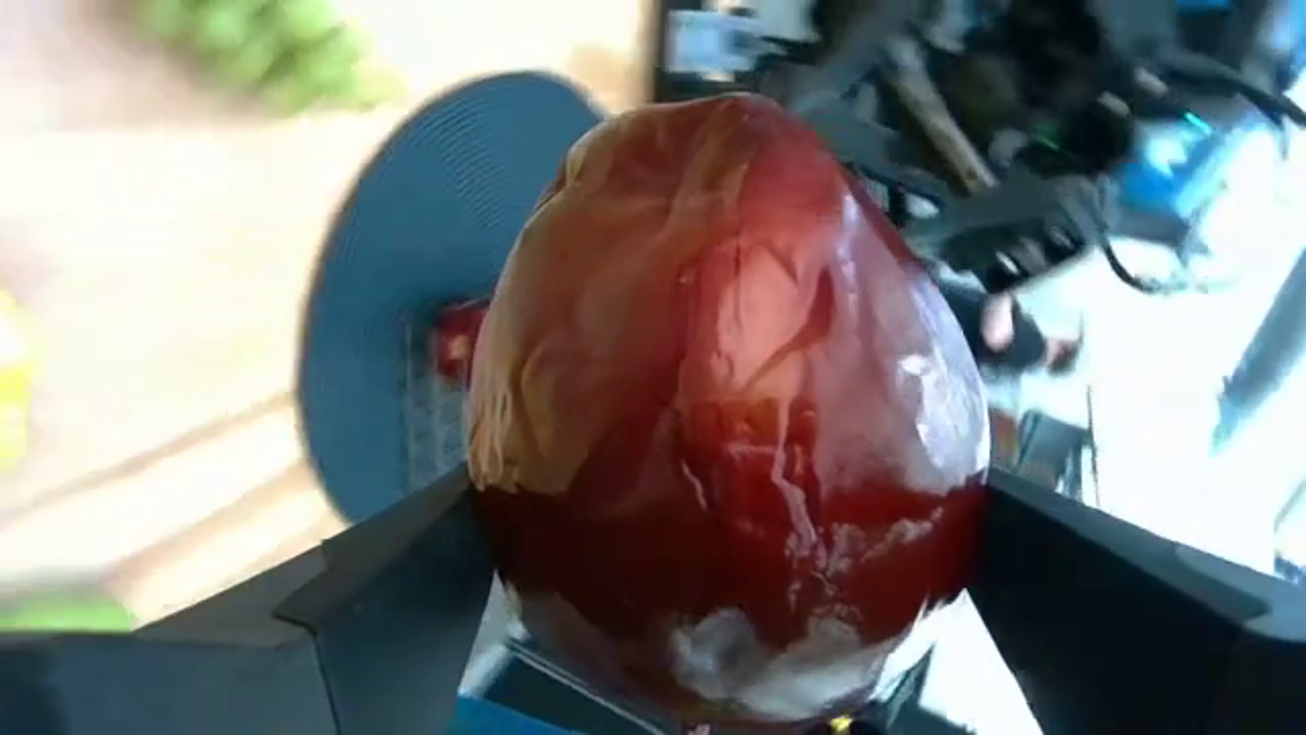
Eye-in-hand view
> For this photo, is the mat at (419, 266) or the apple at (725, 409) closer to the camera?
apple
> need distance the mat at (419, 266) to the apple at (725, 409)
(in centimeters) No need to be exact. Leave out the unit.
39
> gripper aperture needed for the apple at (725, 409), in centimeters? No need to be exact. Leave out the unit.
7
